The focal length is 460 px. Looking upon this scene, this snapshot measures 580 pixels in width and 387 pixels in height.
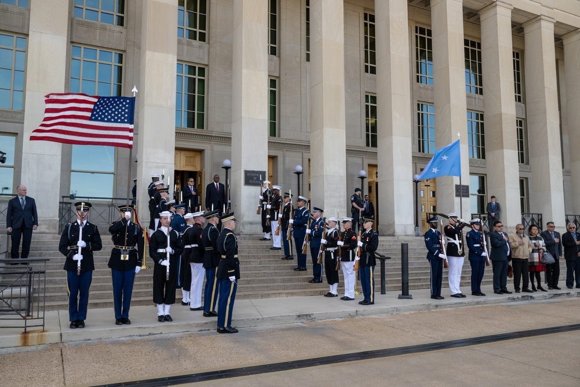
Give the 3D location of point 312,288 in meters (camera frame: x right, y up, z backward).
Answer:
(0.59, -2.52, -12.29)

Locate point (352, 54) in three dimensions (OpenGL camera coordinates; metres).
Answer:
(3.35, 7.48, -24.98)

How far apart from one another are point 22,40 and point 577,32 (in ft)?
89.1

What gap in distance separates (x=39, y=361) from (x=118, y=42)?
16.3 metres

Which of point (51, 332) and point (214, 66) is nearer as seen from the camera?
point (51, 332)

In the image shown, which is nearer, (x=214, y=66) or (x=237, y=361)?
(x=237, y=361)

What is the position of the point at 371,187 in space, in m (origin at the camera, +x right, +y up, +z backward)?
(4.51, 0.32, -25.75)

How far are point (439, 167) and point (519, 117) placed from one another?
680 inches

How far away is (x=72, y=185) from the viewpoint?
1853 cm

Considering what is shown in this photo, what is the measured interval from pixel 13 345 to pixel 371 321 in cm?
637

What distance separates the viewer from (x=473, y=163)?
1100 inches

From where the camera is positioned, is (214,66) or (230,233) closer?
(230,233)

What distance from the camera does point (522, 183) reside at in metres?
29.8

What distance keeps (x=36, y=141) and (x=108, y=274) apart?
17.3 ft

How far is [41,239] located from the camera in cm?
1267

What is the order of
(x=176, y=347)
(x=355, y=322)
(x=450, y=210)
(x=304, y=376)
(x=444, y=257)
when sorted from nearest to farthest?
(x=304, y=376) → (x=176, y=347) → (x=355, y=322) → (x=444, y=257) → (x=450, y=210)

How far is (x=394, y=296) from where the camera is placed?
39.5 ft

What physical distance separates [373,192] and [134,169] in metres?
12.9

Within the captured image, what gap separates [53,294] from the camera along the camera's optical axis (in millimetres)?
9828

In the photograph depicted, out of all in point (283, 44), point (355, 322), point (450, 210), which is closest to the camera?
point (355, 322)

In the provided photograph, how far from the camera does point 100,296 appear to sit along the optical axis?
33.2ft

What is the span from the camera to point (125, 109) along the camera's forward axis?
1210 centimetres

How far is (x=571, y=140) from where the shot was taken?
25.2m
